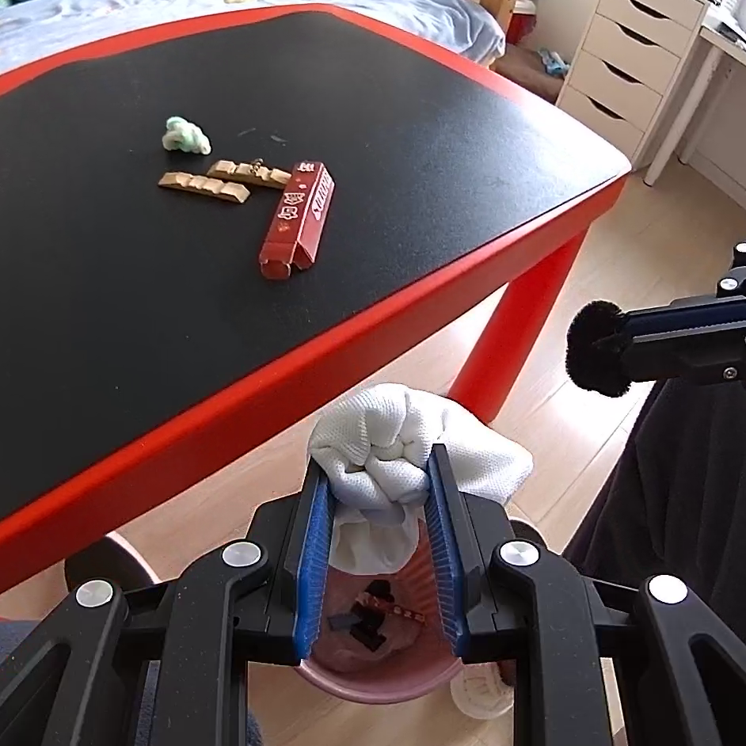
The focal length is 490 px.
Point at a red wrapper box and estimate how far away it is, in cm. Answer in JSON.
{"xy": [298, 219], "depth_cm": 24.2}
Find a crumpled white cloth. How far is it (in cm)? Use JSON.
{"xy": [412, 441], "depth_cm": 11.1}
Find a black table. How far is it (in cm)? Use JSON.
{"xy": [57, 283], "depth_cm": 21.1}
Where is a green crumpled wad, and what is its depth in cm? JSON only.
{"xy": [185, 136], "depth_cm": 27.9}
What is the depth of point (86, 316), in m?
0.202
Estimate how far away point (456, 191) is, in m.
0.308
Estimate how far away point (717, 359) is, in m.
0.129
